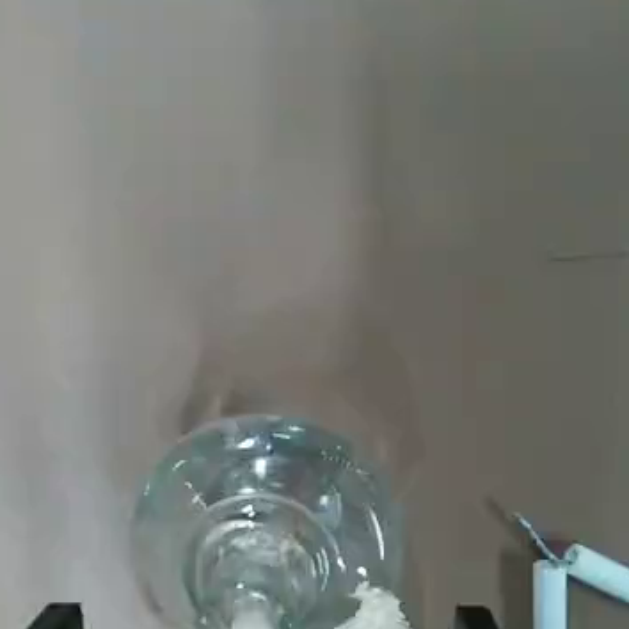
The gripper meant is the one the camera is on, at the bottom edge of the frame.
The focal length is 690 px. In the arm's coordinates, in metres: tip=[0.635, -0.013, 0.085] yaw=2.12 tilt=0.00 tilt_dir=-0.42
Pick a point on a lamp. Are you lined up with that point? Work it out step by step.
Lamp: pixel (263, 542)
Where the gripper would land: (273, 615)
Offset right in the picture: about -0.006 m
Offset up in the picture: about 0.003 m
Picture right, in the arm's axes = (cos(yaw), sin(yaw)) = (cos(2.12), sin(2.12)) = (-0.522, 0.853)
Picture up, in the arm's axes = (-sin(yaw), cos(yaw)) = (-0.853, -0.522)
Move = offset right * picture right + offset up * picture up = -0.006 * (-0.522, 0.853) + 0.003 * (-0.853, -0.522) = (0.001, -0.007) m
Goal = tip + move = (0.635, -0.013) + (0.001, -0.007) = (0.636, -0.020) m
Distance to move = sqrt(0.001^2 + (-0.007)^2) = 0.007 m
Lined up (within 0.02 m)? 0.007 < 0.02, so yes
